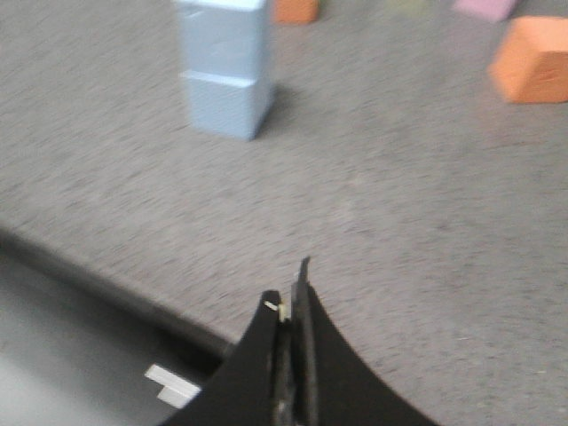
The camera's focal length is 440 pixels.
Taking depth into account, what's the distance between the pink cube at (495, 13) and the blue block at (227, 106)? Give it in m. -> 0.387
Judging by the image, how wide do you think the blue block at (227, 106) is? Give it in m. -> 0.075
Depth to the pink cube, please. Give it in m. -> 0.549
Give the depth of the blue block at (227, 106) relative to the camera. Give it in m. -> 0.380
